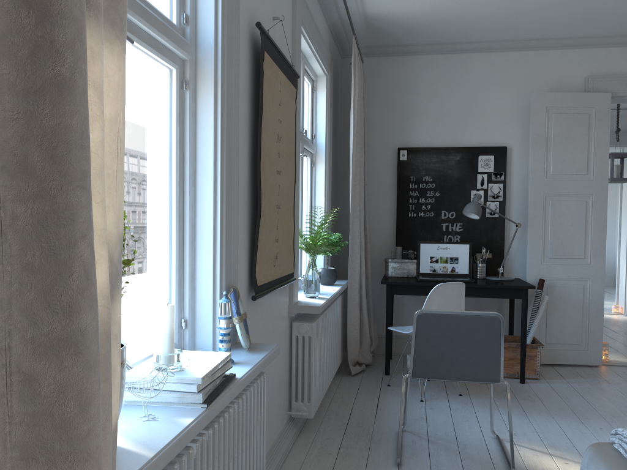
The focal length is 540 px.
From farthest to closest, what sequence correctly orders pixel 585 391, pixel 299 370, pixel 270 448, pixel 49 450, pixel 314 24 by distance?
pixel 585 391 > pixel 314 24 > pixel 299 370 > pixel 270 448 > pixel 49 450

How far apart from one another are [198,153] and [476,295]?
2.96m

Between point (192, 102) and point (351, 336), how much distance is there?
2.86m

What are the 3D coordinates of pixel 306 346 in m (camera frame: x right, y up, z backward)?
(-0.04, -0.57, -3.05)

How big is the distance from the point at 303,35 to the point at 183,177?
72.7 inches

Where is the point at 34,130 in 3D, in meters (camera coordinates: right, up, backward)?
(-0.31, 0.13, -0.59)

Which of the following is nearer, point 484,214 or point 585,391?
point 585,391

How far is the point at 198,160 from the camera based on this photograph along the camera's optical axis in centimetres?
186

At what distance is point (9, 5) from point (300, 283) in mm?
3209

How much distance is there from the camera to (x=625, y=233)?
296 inches

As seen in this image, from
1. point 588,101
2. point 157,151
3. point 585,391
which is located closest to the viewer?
point 157,151

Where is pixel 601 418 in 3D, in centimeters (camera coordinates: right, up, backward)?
(182, -110, -342)

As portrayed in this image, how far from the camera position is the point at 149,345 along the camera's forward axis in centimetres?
167

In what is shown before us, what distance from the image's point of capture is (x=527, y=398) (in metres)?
3.81

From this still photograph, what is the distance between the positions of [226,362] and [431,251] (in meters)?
3.31

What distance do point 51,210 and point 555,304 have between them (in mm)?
4740

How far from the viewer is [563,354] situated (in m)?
4.69

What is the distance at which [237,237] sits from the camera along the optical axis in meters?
2.03

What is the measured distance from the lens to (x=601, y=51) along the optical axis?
4659mm

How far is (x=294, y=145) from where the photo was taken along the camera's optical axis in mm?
2928

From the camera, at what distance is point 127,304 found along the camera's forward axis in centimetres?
154

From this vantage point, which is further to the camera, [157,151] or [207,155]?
[207,155]

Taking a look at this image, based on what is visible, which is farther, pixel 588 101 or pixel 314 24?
pixel 588 101
